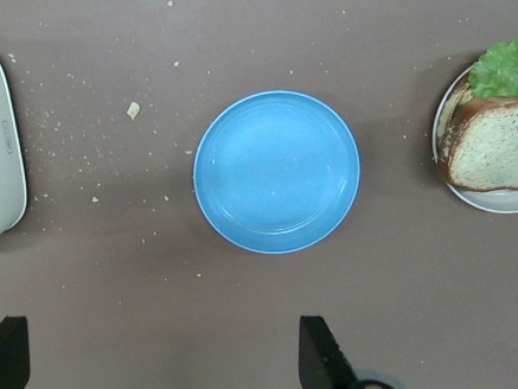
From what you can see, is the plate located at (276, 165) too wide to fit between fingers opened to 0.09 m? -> yes
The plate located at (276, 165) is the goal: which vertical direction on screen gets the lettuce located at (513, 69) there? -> down
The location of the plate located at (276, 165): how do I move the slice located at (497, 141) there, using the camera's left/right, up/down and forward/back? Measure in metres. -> 0.231 left; 0.028 down; 0.064 forward
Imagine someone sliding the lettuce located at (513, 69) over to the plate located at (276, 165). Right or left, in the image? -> left
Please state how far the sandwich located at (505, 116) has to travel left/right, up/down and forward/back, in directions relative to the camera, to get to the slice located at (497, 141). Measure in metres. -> 0.000 left; 0.026 down; 0.013 forward
